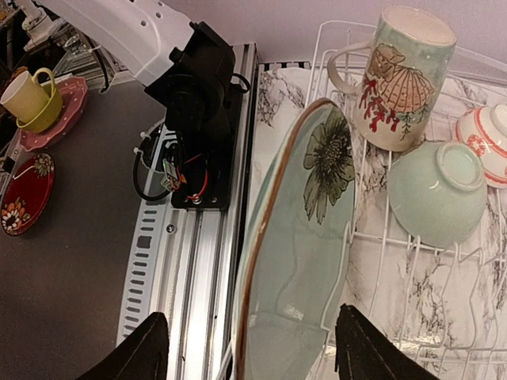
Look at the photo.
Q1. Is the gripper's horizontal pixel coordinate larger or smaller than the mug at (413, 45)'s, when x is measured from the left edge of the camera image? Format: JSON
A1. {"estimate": "smaller"}

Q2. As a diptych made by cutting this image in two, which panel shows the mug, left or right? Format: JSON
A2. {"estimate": "right"}

